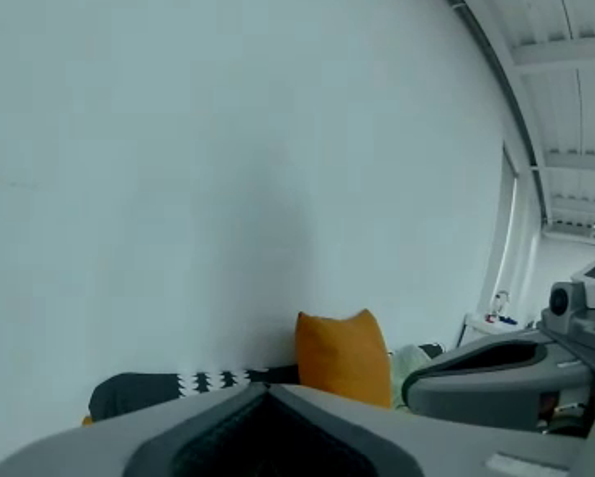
Between the surface at (354, 256) and the surface at (148, 151), the nearer to the camera turns out to be the surface at (148, 151).
Measured from the camera, the surface at (413, 130) is 0.886 m away.
The surface at (377, 79) appears at a camera distance of 0.754 m.
The depth of the surface at (240, 336) is 0.545 m.
The distance from the camera to the surface at (304, 249) is 0.634 m.
